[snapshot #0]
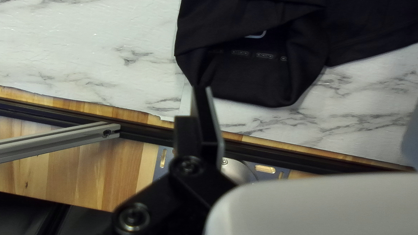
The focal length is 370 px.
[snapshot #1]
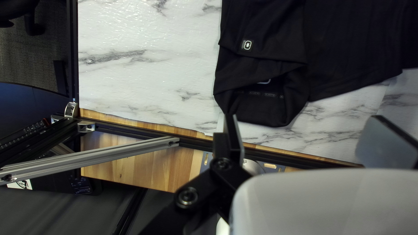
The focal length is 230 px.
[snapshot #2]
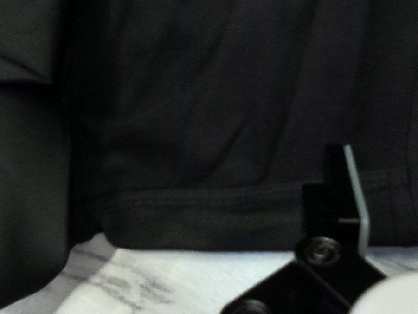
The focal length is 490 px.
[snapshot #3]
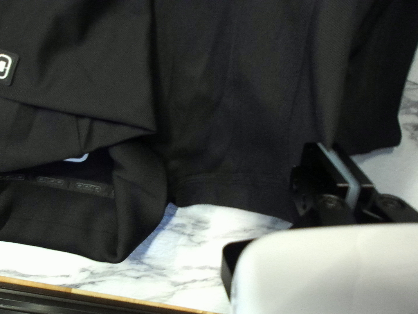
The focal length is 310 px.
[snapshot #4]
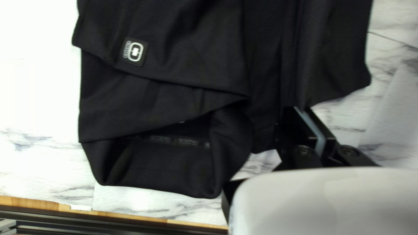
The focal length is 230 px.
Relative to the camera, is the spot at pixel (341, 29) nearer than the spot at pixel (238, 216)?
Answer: nope
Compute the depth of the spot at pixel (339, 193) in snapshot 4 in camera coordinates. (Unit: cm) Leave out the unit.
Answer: 7
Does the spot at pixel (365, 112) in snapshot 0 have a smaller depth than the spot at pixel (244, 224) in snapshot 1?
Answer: nope
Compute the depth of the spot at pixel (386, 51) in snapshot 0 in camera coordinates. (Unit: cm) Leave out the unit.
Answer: 48
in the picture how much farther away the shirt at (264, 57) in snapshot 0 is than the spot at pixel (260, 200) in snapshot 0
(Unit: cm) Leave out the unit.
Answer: 39
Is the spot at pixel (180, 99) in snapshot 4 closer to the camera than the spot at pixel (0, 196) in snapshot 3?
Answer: yep
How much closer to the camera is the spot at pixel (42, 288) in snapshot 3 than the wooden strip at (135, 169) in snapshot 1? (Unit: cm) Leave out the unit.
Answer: 26
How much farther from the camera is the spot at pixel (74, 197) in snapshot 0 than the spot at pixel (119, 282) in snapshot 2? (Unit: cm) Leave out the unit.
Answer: 30
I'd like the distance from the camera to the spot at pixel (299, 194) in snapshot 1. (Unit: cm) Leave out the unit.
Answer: 7
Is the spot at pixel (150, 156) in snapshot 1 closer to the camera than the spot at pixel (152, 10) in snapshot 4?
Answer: nope
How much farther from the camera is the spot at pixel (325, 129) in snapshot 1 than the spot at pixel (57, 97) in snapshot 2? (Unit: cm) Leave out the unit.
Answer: 27
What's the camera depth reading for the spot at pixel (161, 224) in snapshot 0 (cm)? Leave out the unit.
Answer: 10
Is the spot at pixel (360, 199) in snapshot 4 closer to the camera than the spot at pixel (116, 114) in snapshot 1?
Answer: yep
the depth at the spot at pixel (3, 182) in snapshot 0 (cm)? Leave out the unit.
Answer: 53
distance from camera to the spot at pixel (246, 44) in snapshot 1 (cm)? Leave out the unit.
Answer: 42
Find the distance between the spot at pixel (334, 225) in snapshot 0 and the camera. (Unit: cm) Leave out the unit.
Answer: 7
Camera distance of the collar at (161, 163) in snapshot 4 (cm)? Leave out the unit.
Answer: 26
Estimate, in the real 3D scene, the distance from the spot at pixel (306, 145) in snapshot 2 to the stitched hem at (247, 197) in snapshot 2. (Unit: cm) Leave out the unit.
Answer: 4
